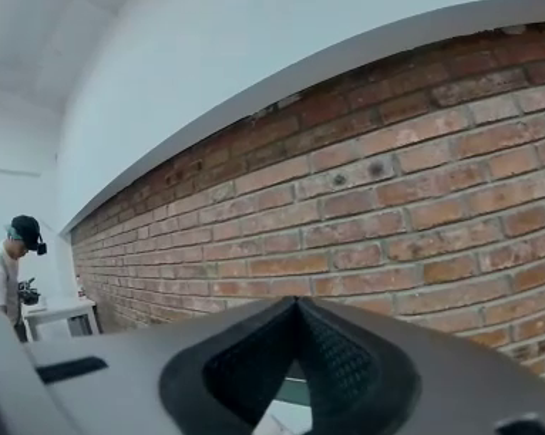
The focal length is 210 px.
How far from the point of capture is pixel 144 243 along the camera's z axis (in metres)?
0.950

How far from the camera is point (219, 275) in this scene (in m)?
0.677

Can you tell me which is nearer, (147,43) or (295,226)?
(295,226)

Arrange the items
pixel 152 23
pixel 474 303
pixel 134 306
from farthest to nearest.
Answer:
pixel 134 306 > pixel 152 23 > pixel 474 303

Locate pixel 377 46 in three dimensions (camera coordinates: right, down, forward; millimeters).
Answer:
(201, -334, 312)

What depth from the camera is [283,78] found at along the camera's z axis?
401mm

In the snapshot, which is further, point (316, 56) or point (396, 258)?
point (396, 258)

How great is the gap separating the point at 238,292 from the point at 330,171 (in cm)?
43.9

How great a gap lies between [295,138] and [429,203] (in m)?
0.348

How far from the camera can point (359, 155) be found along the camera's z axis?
0.437 metres

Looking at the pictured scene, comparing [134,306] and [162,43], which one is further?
[134,306]

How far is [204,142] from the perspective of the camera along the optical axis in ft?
2.293

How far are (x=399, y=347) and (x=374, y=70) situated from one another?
0.549 meters

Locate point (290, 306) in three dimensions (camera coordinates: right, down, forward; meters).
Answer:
(0.009, 0.044, 0.103)

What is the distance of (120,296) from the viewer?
3.890ft

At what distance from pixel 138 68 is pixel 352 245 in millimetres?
1069

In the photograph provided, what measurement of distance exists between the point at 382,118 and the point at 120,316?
1.721m

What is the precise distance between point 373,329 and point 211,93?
1.861 ft

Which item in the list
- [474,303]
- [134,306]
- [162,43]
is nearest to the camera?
[474,303]

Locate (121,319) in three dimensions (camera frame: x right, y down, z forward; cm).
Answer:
(-97.8, 67.0, 121.6)

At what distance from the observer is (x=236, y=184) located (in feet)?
2.050

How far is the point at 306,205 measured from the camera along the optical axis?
51.0cm

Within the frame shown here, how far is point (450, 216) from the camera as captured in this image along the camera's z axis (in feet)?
1.134
